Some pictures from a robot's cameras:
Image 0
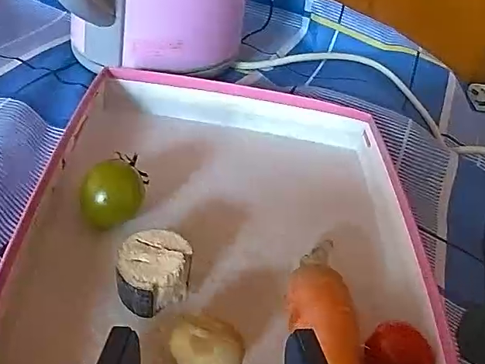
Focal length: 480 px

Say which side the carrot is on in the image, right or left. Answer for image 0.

Right.

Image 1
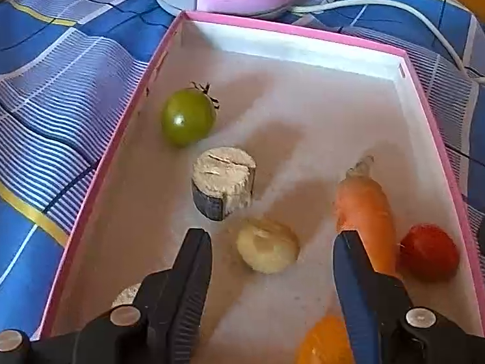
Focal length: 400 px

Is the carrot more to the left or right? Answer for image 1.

Right.

